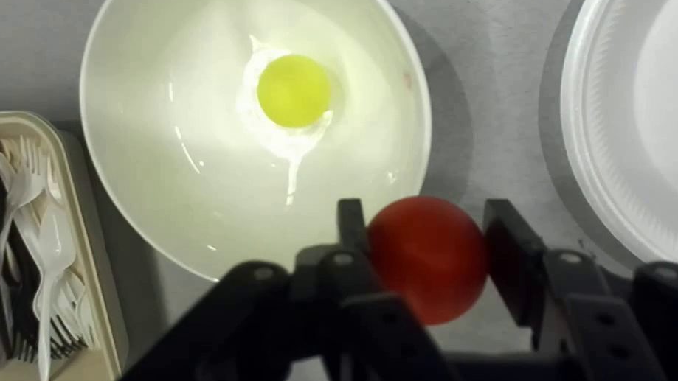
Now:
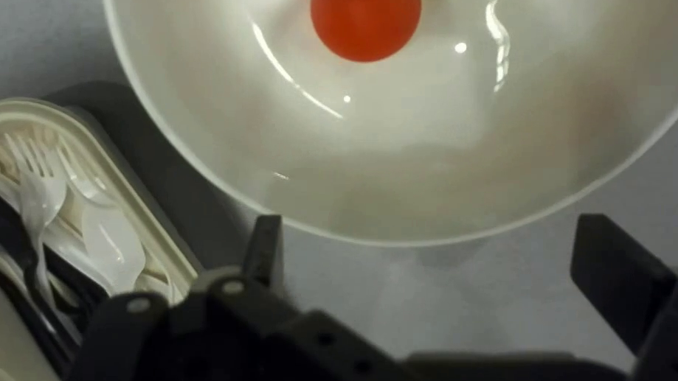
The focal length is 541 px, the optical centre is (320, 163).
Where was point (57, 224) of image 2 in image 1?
[27, 209]
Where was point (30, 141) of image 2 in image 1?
[34, 146]
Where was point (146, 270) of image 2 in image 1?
[72, 266]
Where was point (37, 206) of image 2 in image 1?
[20, 192]
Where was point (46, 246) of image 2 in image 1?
[13, 222]
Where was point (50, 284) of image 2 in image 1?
[4, 253]
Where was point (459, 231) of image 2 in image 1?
hidden
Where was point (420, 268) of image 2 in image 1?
hidden
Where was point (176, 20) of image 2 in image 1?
[136, 98]
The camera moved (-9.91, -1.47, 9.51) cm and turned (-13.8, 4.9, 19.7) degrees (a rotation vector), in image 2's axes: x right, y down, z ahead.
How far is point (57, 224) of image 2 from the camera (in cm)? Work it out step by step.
In image 1: (27, 209)
Lens distortion: small
Corrected for the turn = (27, 209) rotated by (13.8, -4.9, -19.7) degrees = (-18, 188)
Disparity in x = -18 − 57 = -75 px
Pixels from centre = -18 − 320 = -338 px
Depth = (focal length × move right − pixels from centre × move ahead) / disparity = (541 × (-9.91) − (-338) × 9.51) / (-75) = (-5361.31 − (-3214.38)) / (-75) = -2146.93 / (-75) = 28.6 cm
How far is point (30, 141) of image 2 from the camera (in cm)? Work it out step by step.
In image 1: (34, 146)
Lens distortion: small
Corrected for the turn = (34, 146) rotated by (13.8, -4.9, -19.7) degrees = (-43, 125)
Disparity in x = -43 − 30 = -73 px
Pixels from centre = -43 − 320 = -363 px
Depth = (focal length × move right − pixels from centre × move ahead) / disparity = (541 × (-9.91) − (-363) × 9.51) / (-73) = (-5361.31 − (-3452.13)) / (-73) = -1909.18 / (-73) = 26.2 cm
